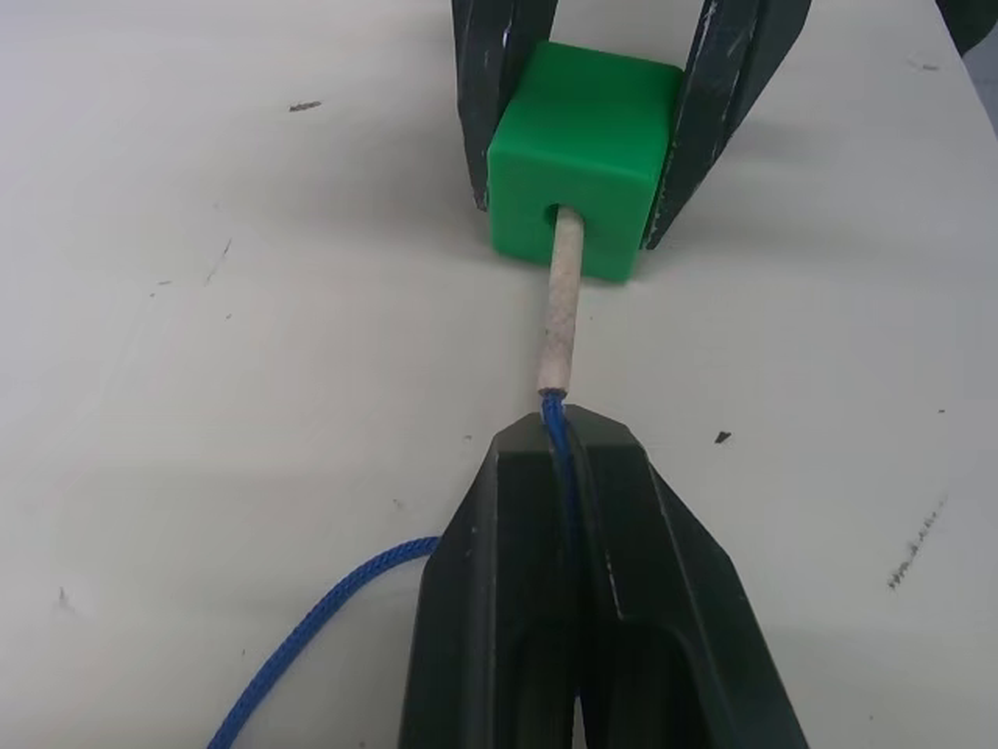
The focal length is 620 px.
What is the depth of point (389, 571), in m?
0.092
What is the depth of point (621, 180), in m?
0.099
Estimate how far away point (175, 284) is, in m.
0.123
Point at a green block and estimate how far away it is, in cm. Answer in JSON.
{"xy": [583, 133], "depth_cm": 10.2}
